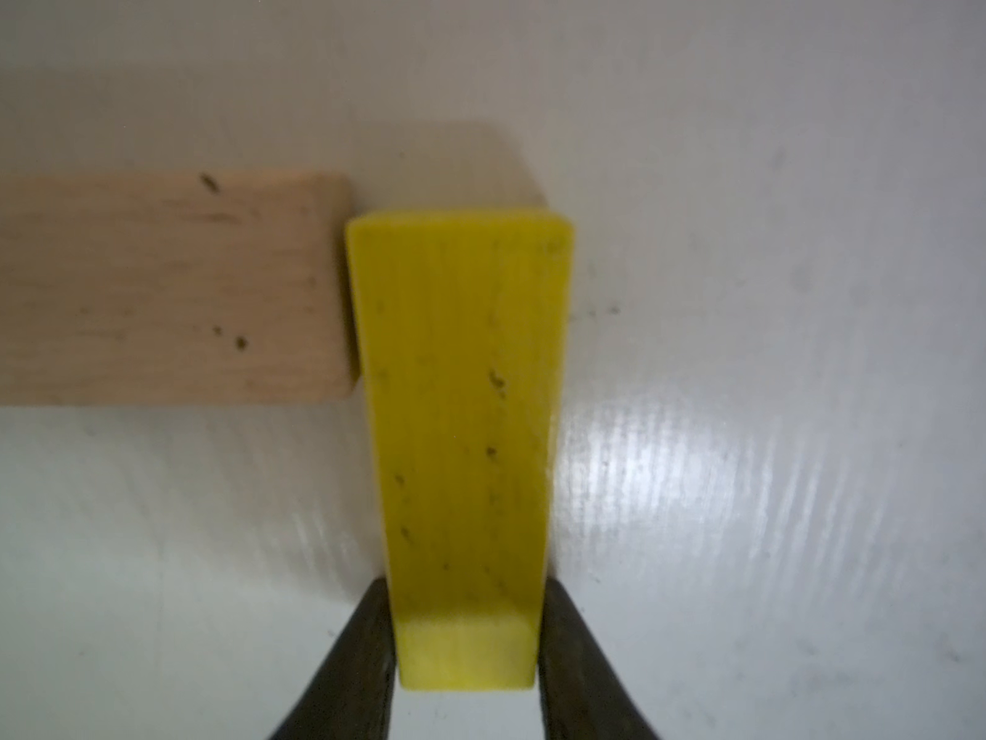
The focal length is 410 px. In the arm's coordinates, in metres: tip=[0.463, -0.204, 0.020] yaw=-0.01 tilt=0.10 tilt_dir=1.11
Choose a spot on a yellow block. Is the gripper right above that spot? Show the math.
Yellow block: at (461, 384)
Where the gripper would land: (466, 601)
Error right in the picture: about -0.002 m
Error up in the picture: about 0.057 m
Picture right, in the arm's axes = (cos(yaw), sin(yaw)) = (cos(-0.01), sin(-0.01)) = (1.000, -0.010)
Picture up, in the arm's axes = (-sin(yaw), cos(yaw)) = (0.010, 1.000)
Move = error right * picture right + error up * picture up = -0.002 * (1.000, -0.010) + 0.057 * (0.010, 1.000) = (-0.001, 0.057) m
Goal = tip + move = (0.463, -0.204) + (-0.001, 0.057) = (0.462, -0.147) m
Distance to move = sqrt((-0.001)^2 + 0.057^2) = 0.057 m
Lined up (within 0.02 m)? 0.057 >= 0.02, so no
